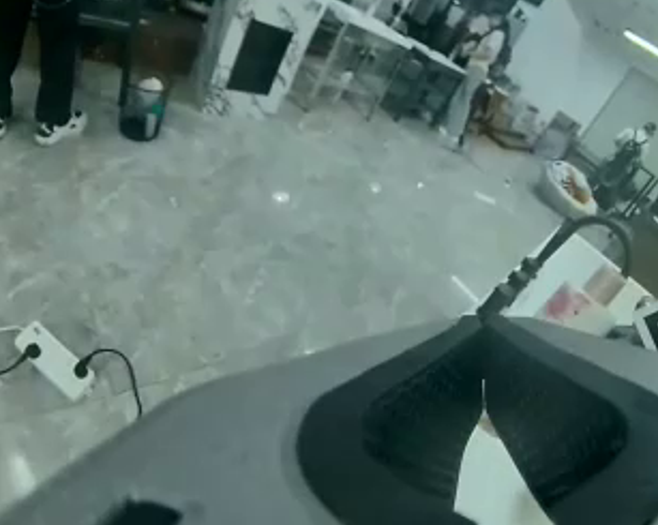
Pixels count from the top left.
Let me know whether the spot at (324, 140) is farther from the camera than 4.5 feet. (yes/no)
Yes.
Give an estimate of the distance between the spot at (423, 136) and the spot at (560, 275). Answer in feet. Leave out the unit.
7.7
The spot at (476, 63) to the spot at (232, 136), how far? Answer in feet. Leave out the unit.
8.6
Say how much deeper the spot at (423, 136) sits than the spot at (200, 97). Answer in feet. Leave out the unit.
3.8
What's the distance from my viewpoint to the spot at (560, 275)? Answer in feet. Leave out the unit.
3.6
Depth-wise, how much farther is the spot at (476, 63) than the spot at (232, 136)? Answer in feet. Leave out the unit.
3.0
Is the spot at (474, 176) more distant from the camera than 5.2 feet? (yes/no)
Yes.
